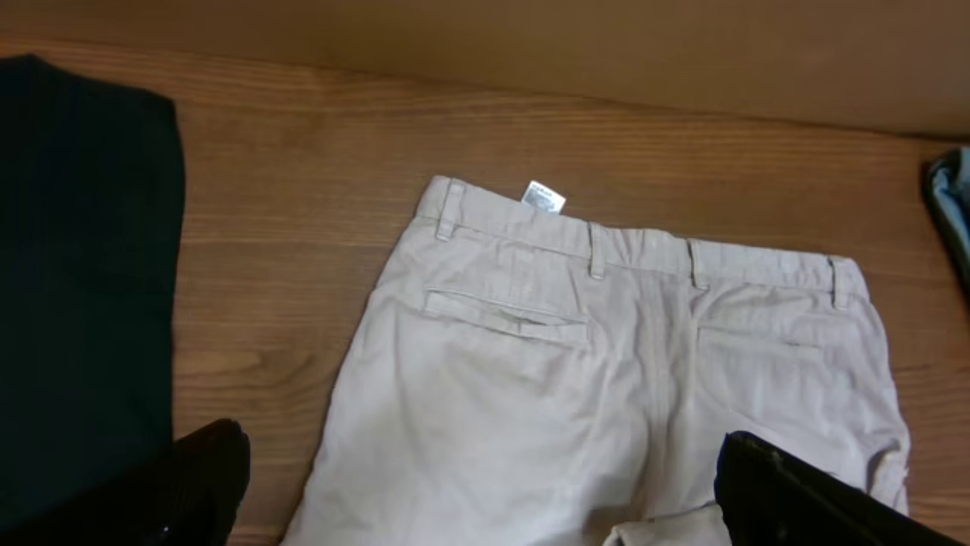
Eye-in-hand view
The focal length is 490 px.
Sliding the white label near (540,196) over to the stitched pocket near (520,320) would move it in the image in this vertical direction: down.
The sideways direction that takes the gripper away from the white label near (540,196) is left.
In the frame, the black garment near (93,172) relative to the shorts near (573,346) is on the left.
